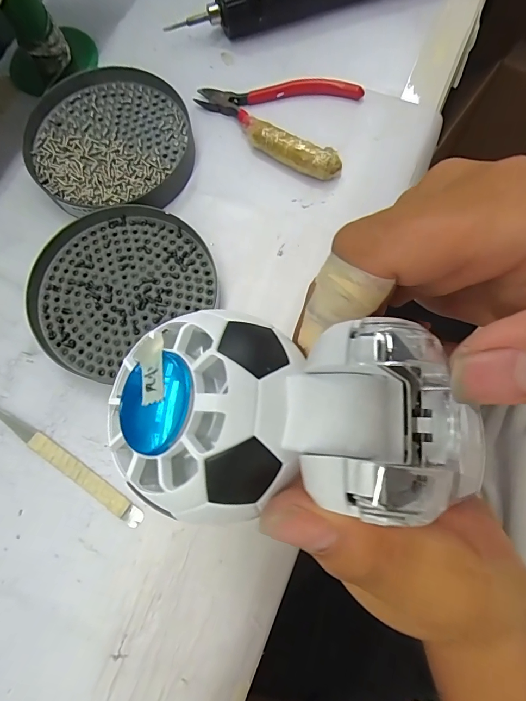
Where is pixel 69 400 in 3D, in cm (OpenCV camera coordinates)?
(-12.0, 3.1, 23.5)

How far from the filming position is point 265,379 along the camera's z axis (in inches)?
3.74

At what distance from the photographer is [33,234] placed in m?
0.26

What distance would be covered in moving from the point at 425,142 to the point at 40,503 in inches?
13.96

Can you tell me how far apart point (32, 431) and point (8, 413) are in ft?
0.07

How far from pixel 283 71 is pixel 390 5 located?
0.10m

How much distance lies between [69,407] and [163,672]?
0.15 m

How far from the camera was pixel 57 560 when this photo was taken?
0.21 meters

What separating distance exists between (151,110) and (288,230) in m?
0.14

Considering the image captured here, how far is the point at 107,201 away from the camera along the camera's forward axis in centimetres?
25.5

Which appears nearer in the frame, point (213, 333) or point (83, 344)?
point (213, 333)

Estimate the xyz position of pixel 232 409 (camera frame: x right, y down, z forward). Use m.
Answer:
(-0.007, 0.014, 0.090)

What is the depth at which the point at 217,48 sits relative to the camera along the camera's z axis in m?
0.30

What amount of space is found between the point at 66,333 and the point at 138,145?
142 millimetres

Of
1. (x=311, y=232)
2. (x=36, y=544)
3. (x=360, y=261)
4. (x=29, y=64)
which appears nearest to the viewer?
(x=360, y=261)

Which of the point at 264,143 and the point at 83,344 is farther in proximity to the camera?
the point at 264,143

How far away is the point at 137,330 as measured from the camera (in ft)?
0.77

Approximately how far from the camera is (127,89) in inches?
11.05

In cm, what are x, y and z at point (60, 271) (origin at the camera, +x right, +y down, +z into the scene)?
(-13.0, -5.1, 24.5)

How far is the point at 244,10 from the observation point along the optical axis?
284mm

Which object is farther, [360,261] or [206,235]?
[206,235]

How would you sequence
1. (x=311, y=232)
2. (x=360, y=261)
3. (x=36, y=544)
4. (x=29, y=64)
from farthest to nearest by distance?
1. (x=29, y=64)
2. (x=311, y=232)
3. (x=36, y=544)
4. (x=360, y=261)

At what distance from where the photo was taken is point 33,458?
22.5 cm
